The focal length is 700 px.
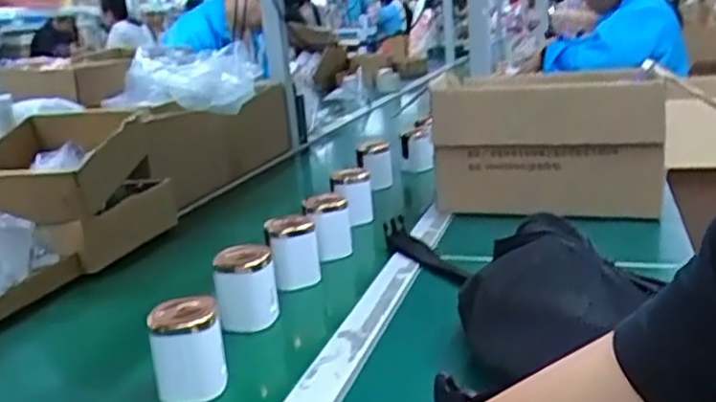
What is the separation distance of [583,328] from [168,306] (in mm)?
329

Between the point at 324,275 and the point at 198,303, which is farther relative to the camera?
the point at 324,275

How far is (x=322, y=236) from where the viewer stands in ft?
2.75

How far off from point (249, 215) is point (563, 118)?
53.2 cm

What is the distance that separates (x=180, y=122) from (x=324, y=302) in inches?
17.24

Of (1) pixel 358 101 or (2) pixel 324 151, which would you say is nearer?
(2) pixel 324 151

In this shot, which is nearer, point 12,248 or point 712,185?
point 12,248

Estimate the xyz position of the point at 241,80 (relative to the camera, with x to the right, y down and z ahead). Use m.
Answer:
(-0.203, -0.209, 1.215)

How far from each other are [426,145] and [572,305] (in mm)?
811

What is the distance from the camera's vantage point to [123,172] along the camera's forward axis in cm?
102.5

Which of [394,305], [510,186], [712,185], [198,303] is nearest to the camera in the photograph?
[198,303]

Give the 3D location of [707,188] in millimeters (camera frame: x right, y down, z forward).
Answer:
(801, -30, 1597)

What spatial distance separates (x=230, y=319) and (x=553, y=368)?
0.40m

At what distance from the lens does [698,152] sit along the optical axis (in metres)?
1.57

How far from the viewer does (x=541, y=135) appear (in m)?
1.06

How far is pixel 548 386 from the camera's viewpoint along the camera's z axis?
1.069 feet

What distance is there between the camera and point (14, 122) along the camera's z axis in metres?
1.08

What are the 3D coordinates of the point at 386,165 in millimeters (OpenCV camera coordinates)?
(47, -60, 1170)

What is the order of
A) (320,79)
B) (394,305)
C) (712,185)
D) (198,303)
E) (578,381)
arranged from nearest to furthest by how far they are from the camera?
(578,381) → (198,303) → (394,305) → (712,185) → (320,79)

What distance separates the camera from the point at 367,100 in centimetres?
220.8

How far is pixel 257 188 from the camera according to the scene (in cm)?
132.8

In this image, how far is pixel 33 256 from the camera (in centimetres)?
84.7

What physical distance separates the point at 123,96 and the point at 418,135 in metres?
0.52
